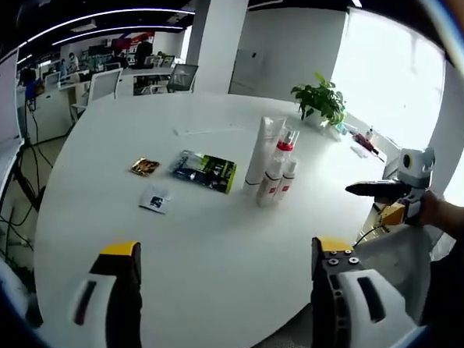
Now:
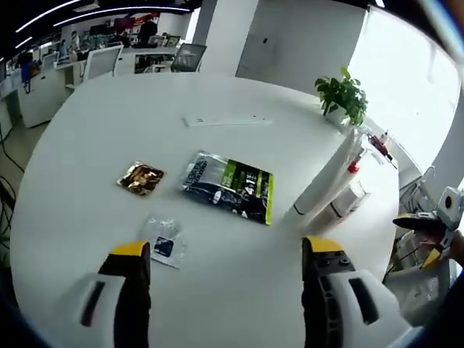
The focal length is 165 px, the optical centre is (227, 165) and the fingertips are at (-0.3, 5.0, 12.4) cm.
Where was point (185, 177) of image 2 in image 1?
[173, 165]
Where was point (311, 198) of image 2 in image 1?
[255, 172]
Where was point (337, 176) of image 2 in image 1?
[269, 153]
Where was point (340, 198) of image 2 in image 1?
[270, 167]
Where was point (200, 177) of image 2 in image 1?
[183, 165]
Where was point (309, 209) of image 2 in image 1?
[255, 179]
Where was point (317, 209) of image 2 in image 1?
[260, 179]
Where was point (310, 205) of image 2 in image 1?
[256, 177]
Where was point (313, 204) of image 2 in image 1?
[258, 176]
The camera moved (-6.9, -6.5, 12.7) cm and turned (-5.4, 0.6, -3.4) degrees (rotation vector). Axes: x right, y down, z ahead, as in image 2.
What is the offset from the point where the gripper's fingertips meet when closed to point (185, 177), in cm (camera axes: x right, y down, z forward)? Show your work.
Match in image 1: (173, 165)
Lens distortion: small
With the camera's turn undone = (173, 165) rotated by (5.4, -0.6, 3.4) degrees = (171, 146)
Parallax in y = 146 - 177 = -31 px
Pixels from centre = 146 - 165 = -19 px
Depth = (focal length * move down - pixels from centre * move ahead) / parallax = (165 * (-6.5) - (-19) * 12.7) / (-31) = (-1072.5 - (-241.3)) / (-31) = -831.2 / (-31) = 26.8 cm
Right of the camera ≈ -7.0 cm
Down from the camera ≈ 1.9 cm
Offset = (right, down, depth) - fingertips = (-7.0, 1.9, 26.8) - (-0.3, 5.0, 12.4) = (-6.7, -3.1, 14.4) cm
If I closed now, would that point be between the fingertips? no
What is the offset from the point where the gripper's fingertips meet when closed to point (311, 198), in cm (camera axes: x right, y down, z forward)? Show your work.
Match in image 1: (255, 172)
Lens distortion: too large to triangulate
Depth by eye ≈ 20.9 cm
Right of the camera ≈ 11.9 cm
Down from the camera ≈ 4.7 cm
Offset = (right, down, depth) - fingertips = (11.9, 4.7, 20.9) - (-0.3, 5.0, 12.4) = (12.2, -0.3, 8.5) cm
If I closed now, would that point be between the fingertips? no
